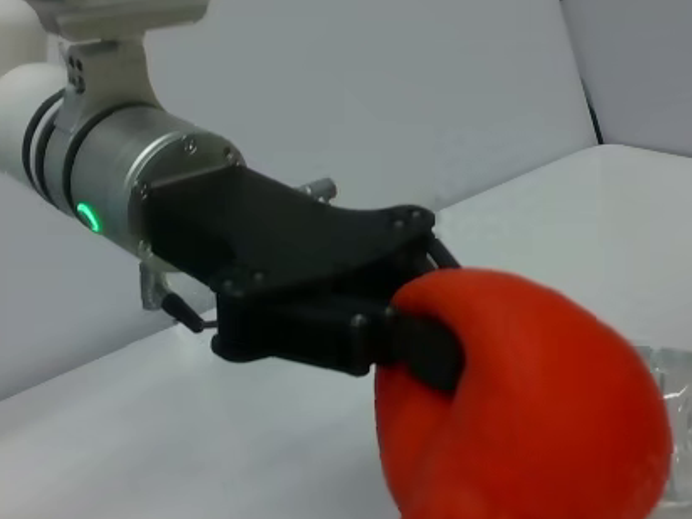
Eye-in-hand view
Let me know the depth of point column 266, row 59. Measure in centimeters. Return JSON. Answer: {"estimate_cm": 80.4}
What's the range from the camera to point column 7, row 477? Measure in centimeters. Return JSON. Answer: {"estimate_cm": 65.6}
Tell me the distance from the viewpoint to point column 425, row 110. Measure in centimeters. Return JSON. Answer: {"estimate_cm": 85.0}
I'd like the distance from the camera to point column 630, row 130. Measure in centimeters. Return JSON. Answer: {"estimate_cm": 84.5}
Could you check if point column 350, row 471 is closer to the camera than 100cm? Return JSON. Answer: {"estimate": true}
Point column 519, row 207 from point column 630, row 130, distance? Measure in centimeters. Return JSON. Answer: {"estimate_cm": 12.3}
